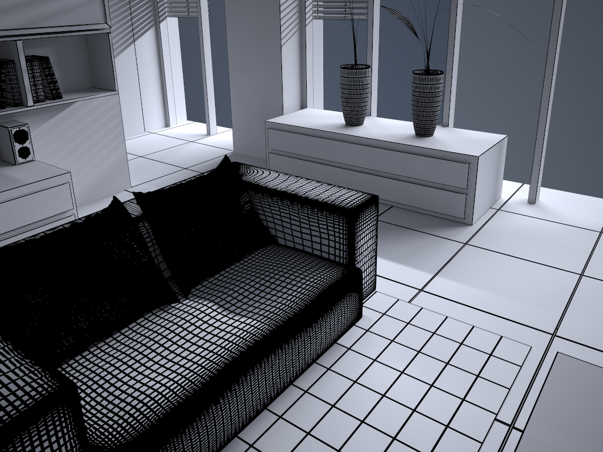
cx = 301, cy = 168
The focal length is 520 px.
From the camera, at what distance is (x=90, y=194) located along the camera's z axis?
12.1 feet

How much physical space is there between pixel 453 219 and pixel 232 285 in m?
1.76

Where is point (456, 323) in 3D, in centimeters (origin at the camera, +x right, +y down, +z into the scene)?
(68, 68, 227)

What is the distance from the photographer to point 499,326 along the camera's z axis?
7.41 feet

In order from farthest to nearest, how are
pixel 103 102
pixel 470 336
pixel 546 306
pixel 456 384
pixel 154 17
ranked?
1. pixel 154 17
2. pixel 103 102
3. pixel 546 306
4. pixel 470 336
5. pixel 456 384

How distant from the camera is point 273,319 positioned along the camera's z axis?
1808 millimetres

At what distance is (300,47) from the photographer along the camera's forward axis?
434cm

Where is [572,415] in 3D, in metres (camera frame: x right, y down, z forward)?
(0.67, 0.61, 1.28)

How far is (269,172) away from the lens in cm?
257

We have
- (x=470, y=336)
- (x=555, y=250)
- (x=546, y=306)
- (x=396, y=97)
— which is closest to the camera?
(x=470, y=336)

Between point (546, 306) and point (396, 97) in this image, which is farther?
point (396, 97)

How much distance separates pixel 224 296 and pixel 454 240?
5.26 ft

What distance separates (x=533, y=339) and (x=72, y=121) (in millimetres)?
3015

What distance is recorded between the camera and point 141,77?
212 inches

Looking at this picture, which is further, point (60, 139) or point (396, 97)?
point (396, 97)

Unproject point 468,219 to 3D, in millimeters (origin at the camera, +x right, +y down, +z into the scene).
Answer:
(1038, 321, 3228)

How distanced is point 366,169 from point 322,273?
159 centimetres

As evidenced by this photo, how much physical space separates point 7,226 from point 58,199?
0.29 m

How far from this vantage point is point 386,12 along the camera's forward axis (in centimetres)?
1372

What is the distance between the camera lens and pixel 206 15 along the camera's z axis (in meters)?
5.06

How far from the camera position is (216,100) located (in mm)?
10673

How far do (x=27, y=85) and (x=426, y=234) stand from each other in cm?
247

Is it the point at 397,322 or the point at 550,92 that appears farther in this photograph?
the point at 550,92
